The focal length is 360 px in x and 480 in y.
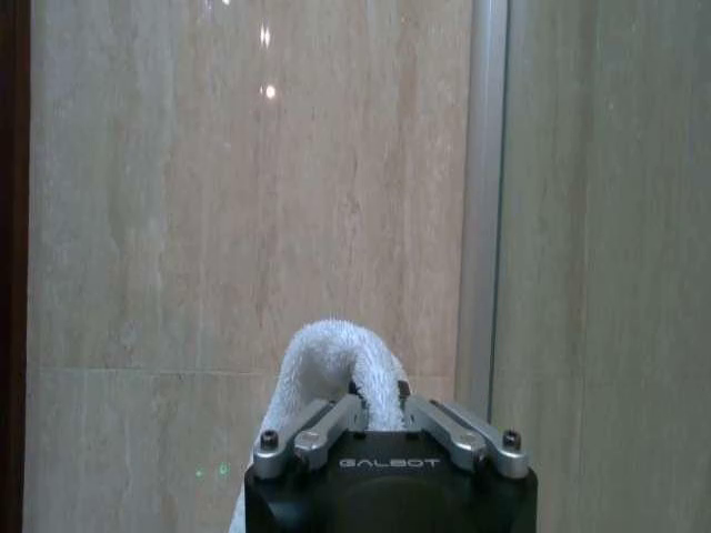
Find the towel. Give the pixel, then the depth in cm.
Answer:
[378, 415], 16.1 cm

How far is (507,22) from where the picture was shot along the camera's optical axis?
42.5 centimetres

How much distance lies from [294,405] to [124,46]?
39.3cm

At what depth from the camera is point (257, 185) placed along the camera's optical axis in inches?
16.24

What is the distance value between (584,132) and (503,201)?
0.455 feet

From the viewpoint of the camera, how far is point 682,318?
1.664 ft

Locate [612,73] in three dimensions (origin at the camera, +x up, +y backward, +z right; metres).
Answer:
(0.202, -0.479, 0.342)

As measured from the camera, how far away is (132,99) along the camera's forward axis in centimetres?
39.4

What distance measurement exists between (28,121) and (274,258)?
0.28 m

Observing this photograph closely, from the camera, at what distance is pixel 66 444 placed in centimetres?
39.3

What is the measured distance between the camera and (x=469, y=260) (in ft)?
1.37

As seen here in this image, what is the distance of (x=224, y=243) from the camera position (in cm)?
40.9

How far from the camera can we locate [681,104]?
0.50 meters

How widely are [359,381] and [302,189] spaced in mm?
278

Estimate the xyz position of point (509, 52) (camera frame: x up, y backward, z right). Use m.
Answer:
(0.205, -0.441, 0.187)
